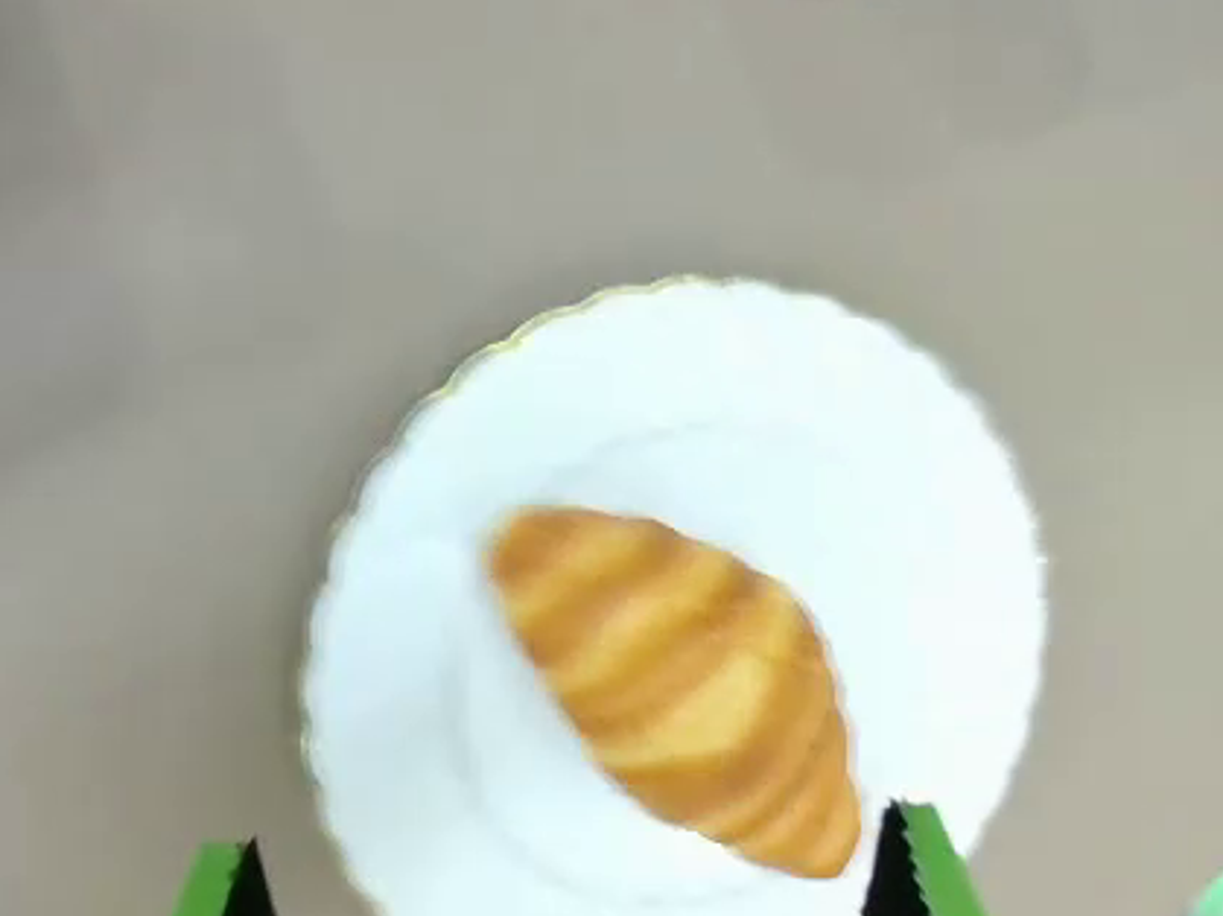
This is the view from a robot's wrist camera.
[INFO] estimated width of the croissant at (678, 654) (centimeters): 6.7
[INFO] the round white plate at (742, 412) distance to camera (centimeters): 28.2
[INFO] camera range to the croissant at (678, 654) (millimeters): 259
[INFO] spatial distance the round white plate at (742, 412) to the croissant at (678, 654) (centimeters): 7.1
